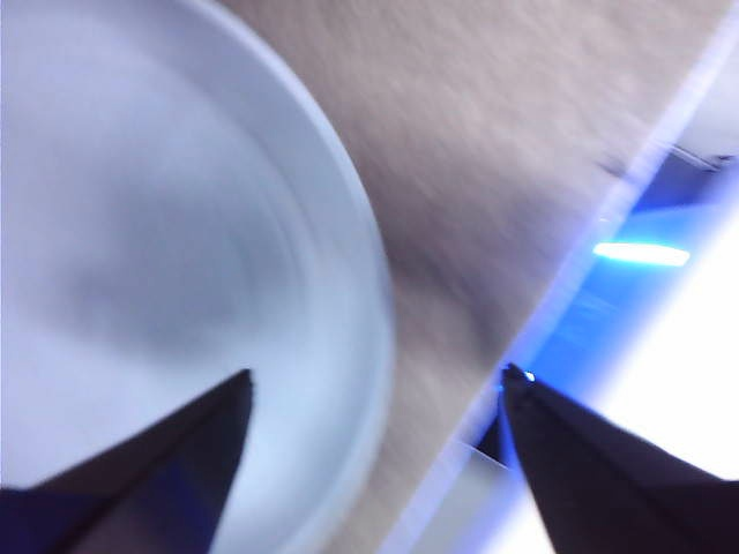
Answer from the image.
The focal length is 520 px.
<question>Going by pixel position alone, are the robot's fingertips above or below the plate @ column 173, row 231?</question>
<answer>In the picture, the robot's fingertips are below the plate @ column 173, row 231.</answer>
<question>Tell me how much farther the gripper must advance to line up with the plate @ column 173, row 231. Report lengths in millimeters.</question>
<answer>Approx. 52 mm.</answer>
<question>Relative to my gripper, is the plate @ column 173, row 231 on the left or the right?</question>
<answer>For the plate @ column 173, row 231, it's left.</answer>
